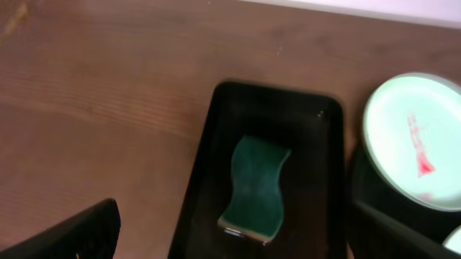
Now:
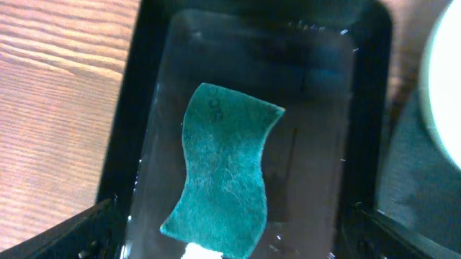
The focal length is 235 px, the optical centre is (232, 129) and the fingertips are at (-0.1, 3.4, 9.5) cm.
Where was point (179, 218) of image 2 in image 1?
[231, 212]
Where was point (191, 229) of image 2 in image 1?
[238, 218]
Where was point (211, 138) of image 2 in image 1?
[250, 166]
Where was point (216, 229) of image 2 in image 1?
[254, 218]
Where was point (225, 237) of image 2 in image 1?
[259, 222]
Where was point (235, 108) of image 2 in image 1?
[263, 149]
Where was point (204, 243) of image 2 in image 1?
[247, 226]
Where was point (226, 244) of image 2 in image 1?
[260, 228]
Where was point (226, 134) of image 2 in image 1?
[258, 164]
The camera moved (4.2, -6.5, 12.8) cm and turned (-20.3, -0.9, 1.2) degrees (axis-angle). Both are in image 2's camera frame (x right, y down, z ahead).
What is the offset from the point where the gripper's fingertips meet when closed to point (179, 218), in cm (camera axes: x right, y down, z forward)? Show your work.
In image 1: (231, 212)
Lens distortion: small
Corrected for the turn = (231, 212) rotated by (20.3, 0.9, -1.2) degrees = (235, 125)
Parallax in y = 125 - 218 = -93 px
Pixels from centre = 125 - 129 = -4 px
Depth = (focal length * move down - pixels from centre * move ahead) / parallax = (235 * (-6.5) - (-4) * 12.8) / (-93) = (-1527.5 - (-51.2)) / (-93) = -1476.3 / (-93) = 15.9 cm
Right of the camera = (x - centre x) * depth / focal length = (179 - 232) * 15.9 / 235 = -3.6 cm
Down from the camera = (y - centre y) * depth / focal length = (218 - 129) * 15.9 / 235 = 6.0 cm
Offset = (right, down, depth) - fingertips = (-3.6, 6.0, 15.9) - (-0.1, 3.4, 9.5) = (-3.5, 2.6, 6.4) cm
Would the fingertips close on that exact spot? no
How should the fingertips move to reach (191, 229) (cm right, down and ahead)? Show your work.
In image 1: (238, 218)
Lens distortion: small
Corrected for the turn = (238, 218) rotated by (20.3, 0.9, -1.2) degrees = (242, 131)
Parallax in y = 131 - 229 = -98 px
Pixels from centre = 131 - 129 = 2 px
Depth = (focal length * move down - pixels from centre * move ahead) / parallax = (235 * (-6.5) - 2 * 12.8) / (-98) = (-1527.5 - 25.6) / (-98) = -1553.1 / (-98) = 15.8 cm
Right of the camera = (x - centre x) * depth / focal length = (191 - 232) * 15.8 / 235 = -2.8 cm
Down from the camera = (y - centre y) * depth / focal length = (229 - 129) * 15.8 / 235 = 6.7 cm
Offset = (right, down, depth) - fingertips = (-2.8, 6.7, 15.8) - (-0.1, 3.4, 9.5) = (-2.7, 3.3, 6.3) cm
Would the fingertips close on that exact spot? no
